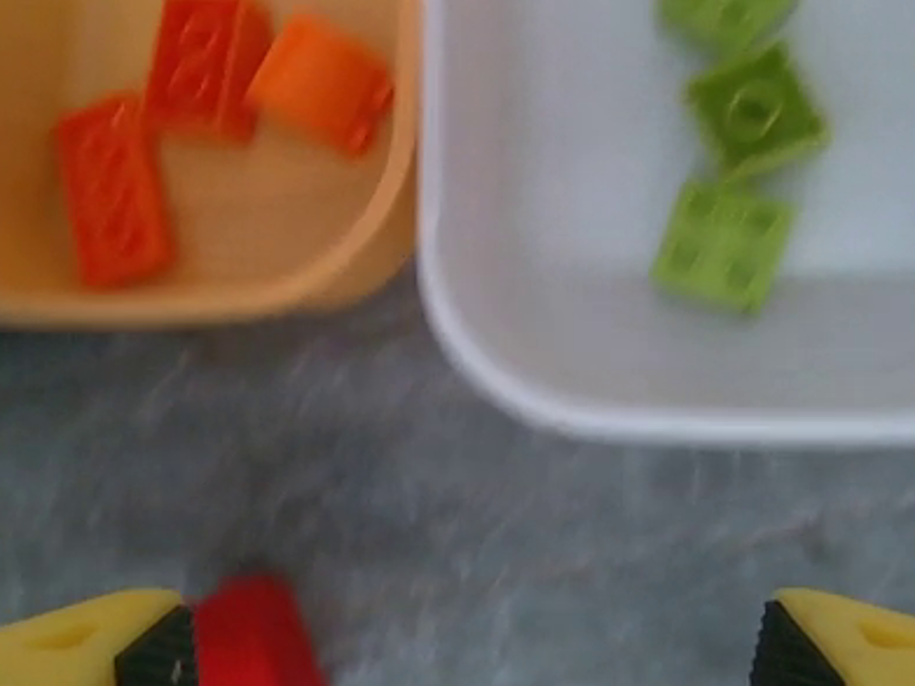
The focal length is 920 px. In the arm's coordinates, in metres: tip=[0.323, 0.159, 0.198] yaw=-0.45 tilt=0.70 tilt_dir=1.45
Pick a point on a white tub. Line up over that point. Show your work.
White tub: at (766, 413)
Spot straight below the gripper: (638, 530)
Error right in the picture ≈ 0.035 m
Error up in the picture ≈ 0.029 m
Picture right, in the arm's axes = (cos(yaw), sin(yaw)) = (cos(-0.45), sin(-0.45)) = (0.900, -0.435)
Picture up, in the arm's axes = (-sin(yaw), cos(yaw)) = (0.435, 0.900)
Move = error right × picture right + error up × picture up = 0.035 × (0.900, -0.435) + 0.029 × (0.435, 0.900) = (0.044, 0.011) m
Target = tip + move = (0.323, 0.159) + (0.044, 0.011) = (0.367, 0.170) m
Distance to move = √(0.044² + 0.011²) = 0.045 m
Lined up before moving (within 0.02 m)? 0.045 ≥ 0.02, so no
